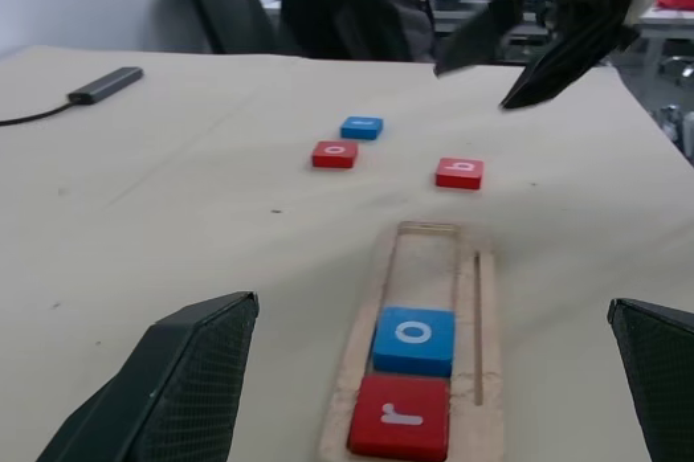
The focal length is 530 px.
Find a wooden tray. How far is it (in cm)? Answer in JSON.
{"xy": [431, 265], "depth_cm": 28.7}
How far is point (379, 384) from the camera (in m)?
0.205
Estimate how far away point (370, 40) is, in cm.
91.8
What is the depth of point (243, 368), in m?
0.098
